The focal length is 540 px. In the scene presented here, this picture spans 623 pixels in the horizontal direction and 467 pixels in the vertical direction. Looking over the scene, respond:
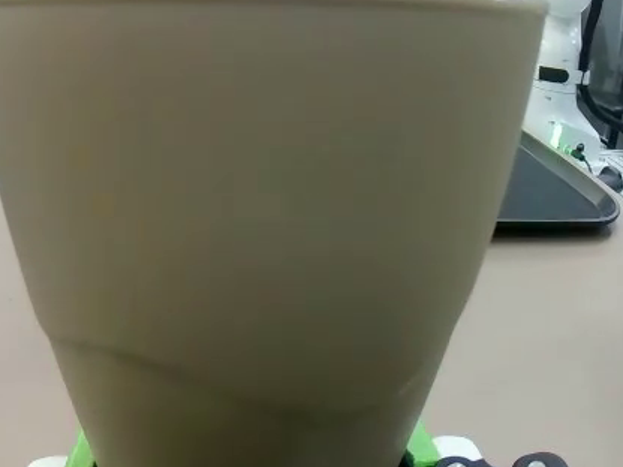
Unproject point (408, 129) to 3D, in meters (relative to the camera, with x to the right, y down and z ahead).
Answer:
(0.011, -0.011, 0.059)

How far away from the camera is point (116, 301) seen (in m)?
0.065

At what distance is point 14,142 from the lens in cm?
5.9

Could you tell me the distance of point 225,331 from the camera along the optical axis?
0.217ft

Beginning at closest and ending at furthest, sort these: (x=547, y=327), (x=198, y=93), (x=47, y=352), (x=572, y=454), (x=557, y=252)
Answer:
1. (x=198, y=93)
2. (x=572, y=454)
3. (x=47, y=352)
4. (x=547, y=327)
5. (x=557, y=252)

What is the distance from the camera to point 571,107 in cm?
88.2

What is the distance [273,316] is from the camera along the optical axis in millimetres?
66

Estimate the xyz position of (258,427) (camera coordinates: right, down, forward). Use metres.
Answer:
(-0.007, 0.028, 0.076)

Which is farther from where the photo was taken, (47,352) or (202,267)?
(47,352)

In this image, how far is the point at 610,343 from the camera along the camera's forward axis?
0.909 ft

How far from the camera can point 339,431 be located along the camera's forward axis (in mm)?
80

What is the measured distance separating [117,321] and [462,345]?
236 millimetres

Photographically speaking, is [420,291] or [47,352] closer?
[420,291]

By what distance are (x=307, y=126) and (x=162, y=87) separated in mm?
16

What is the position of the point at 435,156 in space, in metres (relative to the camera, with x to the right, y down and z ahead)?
(0.015, -0.009, 0.062)

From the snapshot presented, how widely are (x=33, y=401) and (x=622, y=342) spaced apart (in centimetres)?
31.1

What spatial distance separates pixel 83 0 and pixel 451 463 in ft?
0.338

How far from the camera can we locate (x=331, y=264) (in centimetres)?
6.4

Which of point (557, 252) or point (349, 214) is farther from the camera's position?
point (557, 252)

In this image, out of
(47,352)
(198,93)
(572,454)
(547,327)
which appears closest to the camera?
(198,93)

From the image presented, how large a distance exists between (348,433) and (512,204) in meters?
0.393

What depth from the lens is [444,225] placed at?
6.7 centimetres

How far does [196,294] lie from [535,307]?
0.948 ft
